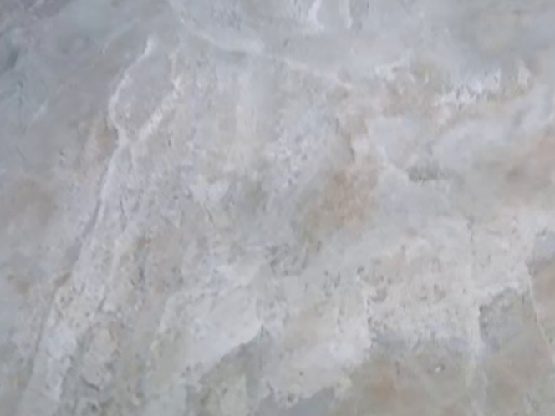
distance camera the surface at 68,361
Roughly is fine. 20 centimetres
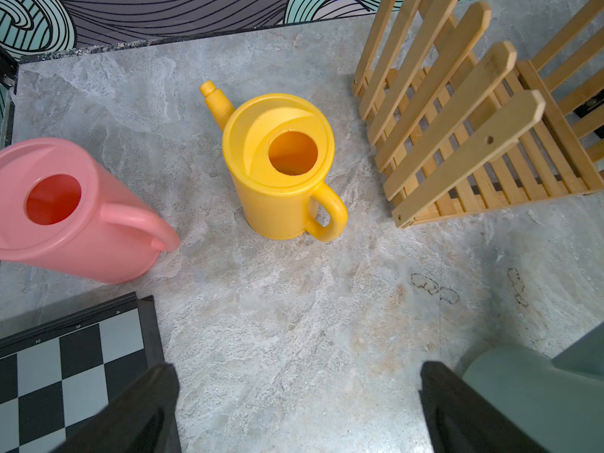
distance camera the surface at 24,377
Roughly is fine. 21 centimetres
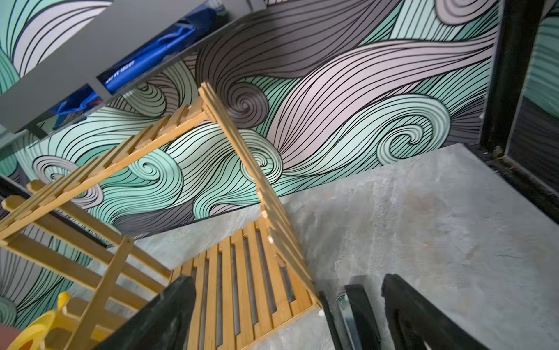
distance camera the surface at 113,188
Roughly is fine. 57 centimetres
